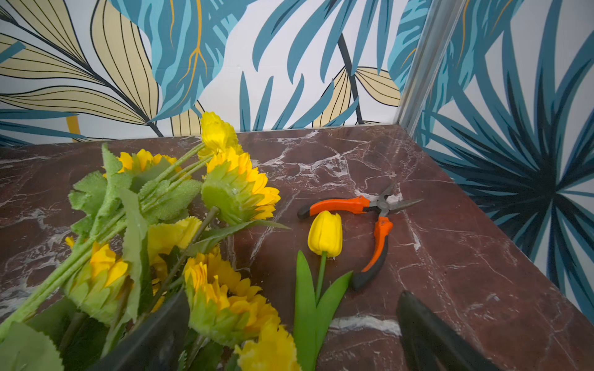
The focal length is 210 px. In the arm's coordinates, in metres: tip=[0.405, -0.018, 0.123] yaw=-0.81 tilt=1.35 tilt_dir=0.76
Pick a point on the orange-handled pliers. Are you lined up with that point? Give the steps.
Orange-handled pliers: pixel (357, 205)
Where the gripper would land if lowered straight down: (292, 337)
Gap right in the image ≈ 0.082 m
Gap up in the image ≈ 0.146 m
Image right, in the arm's axes = (cos(yaw), sin(yaw)) = (cos(-0.81), sin(-0.81)) = (0.689, -0.724)
Image up, in the arm's axes = (-sin(yaw), cos(yaw)) = (0.724, 0.689)
Move = gap right * image right + gap up * image up = 0.082 * (0.689, -0.724) + 0.146 * (0.724, 0.689) = (0.162, 0.041) m
Target = tip + move = (0.405, -0.018) + (0.162, 0.041) = (0.567, 0.023) m
Length of the move = sqrt(0.162^2 + 0.041^2) = 0.167 m
Lined up (within 0.02 m)? 0.167 >= 0.02, so no
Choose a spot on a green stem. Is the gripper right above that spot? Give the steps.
Green stem: pixel (322, 260)
Where the gripper would land if lowered straight down: (292, 337)
Gap right in the image ≈ 0.031 m
Gap up in the image ≈ 0.075 m
Image right, in the arm's axes = (cos(yaw), sin(yaw)) = (cos(-0.81), sin(-0.81)) = (0.689, -0.724)
Image up, in the arm's axes = (-sin(yaw), cos(yaw)) = (0.724, 0.689)
Move = gap right * image right + gap up * image up = 0.031 * (0.689, -0.724) + 0.075 * (0.724, 0.689) = (0.076, 0.029) m
Target = tip + move = (0.405, -0.018) + (0.076, 0.029) = (0.481, 0.011) m
Length of the move = sqrt(0.076^2 + 0.029^2) = 0.081 m
Lined up (within 0.02 m)? 0.081 >= 0.02, so no
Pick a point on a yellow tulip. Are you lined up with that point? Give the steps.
Yellow tulip: pixel (324, 240)
Where the gripper would land if lowered straight down: (292, 337)
Gap right in the image ≈ 0.033 m
Gap up in the image ≈ 0.089 m
Image right, in the arm's axes = (cos(yaw), sin(yaw)) = (cos(-0.81), sin(-0.81)) = (0.689, -0.724)
Image up, in the arm's axes = (-sin(yaw), cos(yaw)) = (0.724, 0.689)
Move = gap right * image right + gap up * image up = 0.033 * (0.689, -0.724) + 0.089 * (0.724, 0.689) = (0.087, 0.037) m
Target = tip + move = (0.405, -0.018) + (0.087, 0.037) = (0.492, 0.019) m
Length of the move = sqrt(0.087^2 + 0.037^2) = 0.095 m
Lined up (within 0.02 m)? 0.095 >= 0.02, so no
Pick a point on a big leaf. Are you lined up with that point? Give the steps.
Big leaf: pixel (139, 296)
Where the gripper would land if lowered straight down: (292, 337)
Gap right in the image ≈ -0.104 m
Gap up in the image ≈ 0.021 m
Image right, in the arm's axes = (cos(yaw), sin(yaw)) = (cos(-0.81), sin(-0.81)) = (0.689, -0.724)
Image up, in the arm's axes = (-sin(yaw), cos(yaw)) = (0.724, 0.689)
Move = gap right * image right + gap up * image up = -0.104 * (0.689, -0.724) + 0.021 * (0.724, 0.689) = (-0.056, 0.090) m
Target = tip + move = (0.405, -0.018) + (-0.056, 0.090) = (0.349, 0.072) m
Length of the move = sqrt((-0.056)^2 + 0.090^2) = 0.106 m
Lined up (within 0.02 m)? 0.106 >= 0.02, so no
